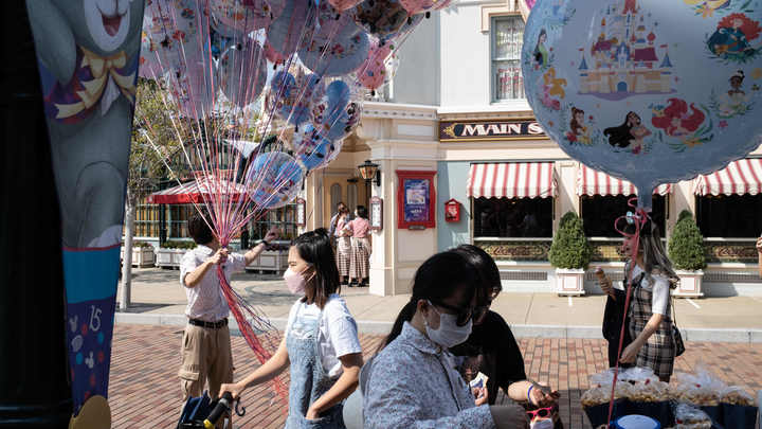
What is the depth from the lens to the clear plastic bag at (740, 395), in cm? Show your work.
Edge pixels: (719, 396), (755, 399)
Real span across the line of sight ≈ 19.7 cm
Span in the image = √((755 − 719)² + (399 − 396)²) = 36 px
Focal length ≈ 660 px
Depth = focal length × real span / span in the image = 660 × 19.7 / 36 = 361.2 cm
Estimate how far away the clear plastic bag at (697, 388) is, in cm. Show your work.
Edge pixels: (674, 384), (726, 384)
Real span across the line of sight ≈ 28.0 cm
Span in the image = 726 − 674 = 52 px
Depth = focal length × real span / span in the image = 660 × 28.0 / 52 = 355.4 cm
